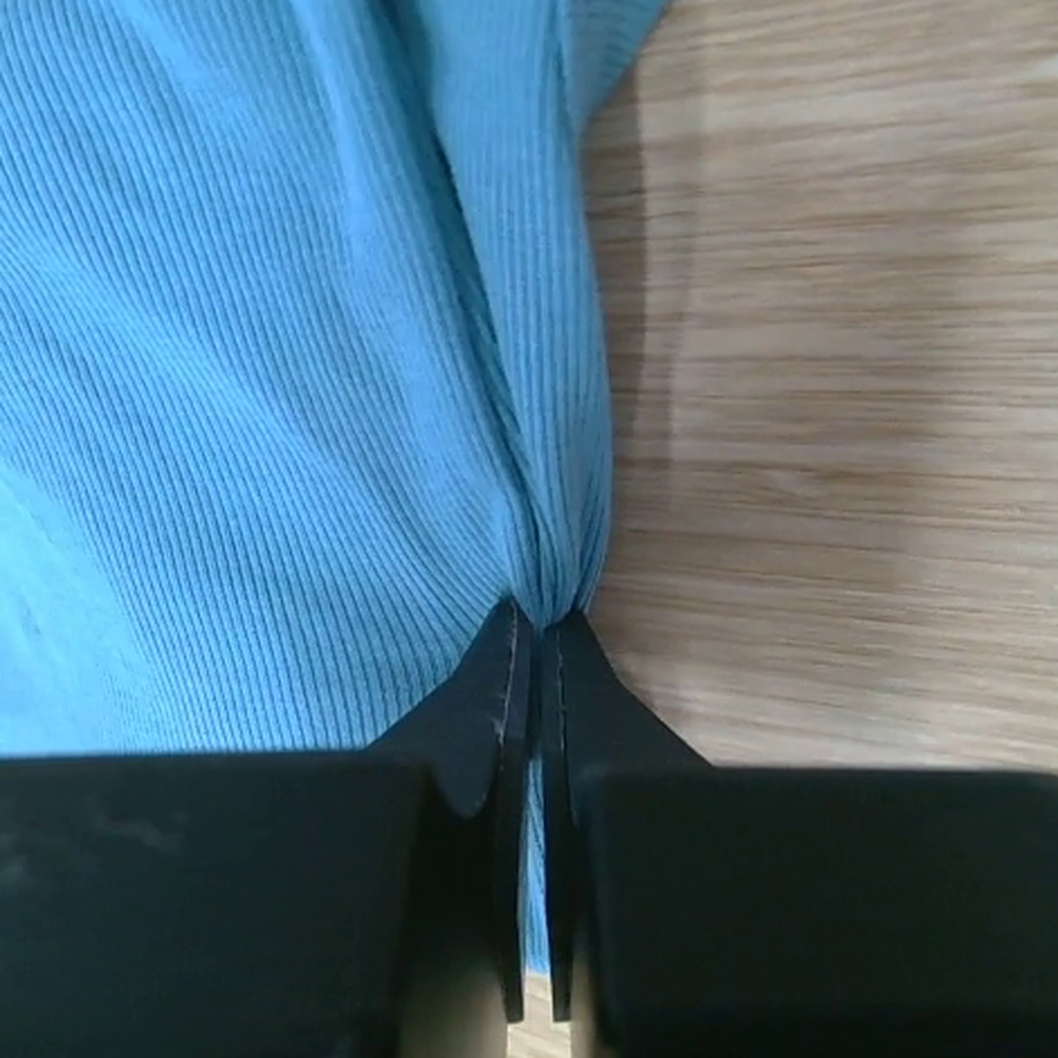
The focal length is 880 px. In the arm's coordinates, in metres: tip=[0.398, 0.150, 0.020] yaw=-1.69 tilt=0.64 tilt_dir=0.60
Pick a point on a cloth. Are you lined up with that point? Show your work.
Cloth: at (221, 376)
Spot straight below the gripper: (556, 611)
Error right in the image ≈ -0.052 m
Error up in the image ≈ 0.041 m
Image right, in the arm's axes = (cos(yaw), sin(yaw)) = (cos(-1.69), sin(-1.69)) = (-0.119, -0.993)
Image up, in the arm's axes = (-sin(yaw), cos(yaw)) = (0.993, -0.119)
Move = error right × image right + error up × image up = -0.052 × (-0.119, -0.993) + 0.041 × (0.993, -0.119) = (0.047, 0.047) m
Target = tip + move = (0.398, 0.150) + (0.047, 0.047) = (0.445, 0.197) m
Length of the move = √(0.047² + 0.047²) = 0.066 m
Lined up (within 0.02 m)? 0.066 ≥ 0.02, so no
